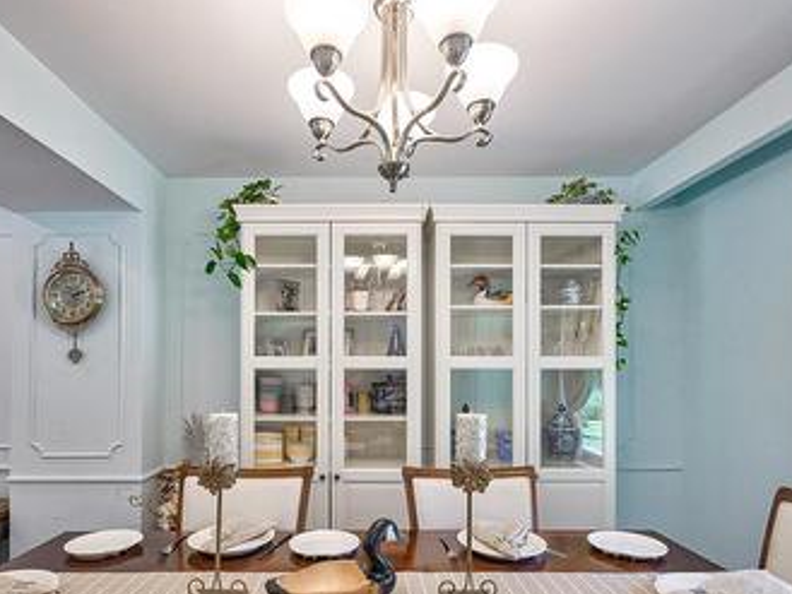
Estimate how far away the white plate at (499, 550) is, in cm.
132.3
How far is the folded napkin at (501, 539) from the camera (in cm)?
134.2
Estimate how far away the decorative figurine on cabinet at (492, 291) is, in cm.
246.1
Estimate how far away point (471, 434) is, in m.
1.11
